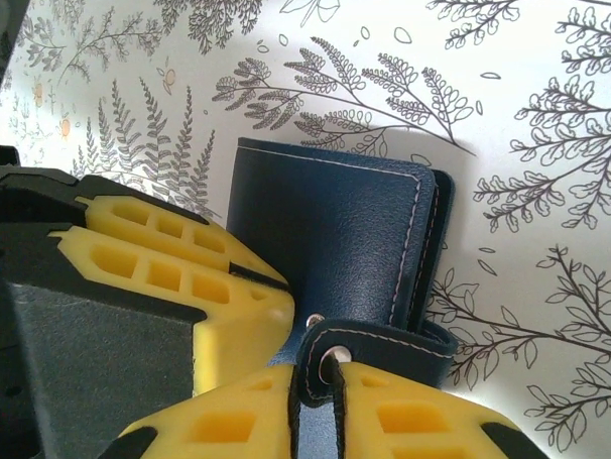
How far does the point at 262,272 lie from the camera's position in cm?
12.1

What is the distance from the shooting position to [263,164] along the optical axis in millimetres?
129

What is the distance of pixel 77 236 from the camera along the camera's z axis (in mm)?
93

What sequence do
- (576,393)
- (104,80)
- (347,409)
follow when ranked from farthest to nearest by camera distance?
(104,80), (576,393), (347,409)

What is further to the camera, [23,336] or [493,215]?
[493,215]

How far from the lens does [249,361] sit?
105 millimetres

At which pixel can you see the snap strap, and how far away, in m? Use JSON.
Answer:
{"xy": [389, 344], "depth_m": 0.093}

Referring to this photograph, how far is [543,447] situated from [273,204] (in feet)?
0.320

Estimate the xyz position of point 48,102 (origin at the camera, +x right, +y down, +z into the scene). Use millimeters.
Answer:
(-184, -91, 283)

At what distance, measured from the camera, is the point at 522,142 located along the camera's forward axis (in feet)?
0.311

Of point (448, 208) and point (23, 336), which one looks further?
point (448, 208)

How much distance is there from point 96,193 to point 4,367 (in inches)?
1.96

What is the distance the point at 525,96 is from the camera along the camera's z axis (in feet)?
0.309

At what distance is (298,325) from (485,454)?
0.242 feet

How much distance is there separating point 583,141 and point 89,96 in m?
0.257

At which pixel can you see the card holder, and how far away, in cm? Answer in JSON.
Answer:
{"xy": [340, 231], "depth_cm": 11.0}

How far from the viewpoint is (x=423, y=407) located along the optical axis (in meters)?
0.070

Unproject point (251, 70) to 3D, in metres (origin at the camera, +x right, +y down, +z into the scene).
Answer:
(-0.021, -0.062, 0.153)

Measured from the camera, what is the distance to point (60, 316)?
3.04 inches
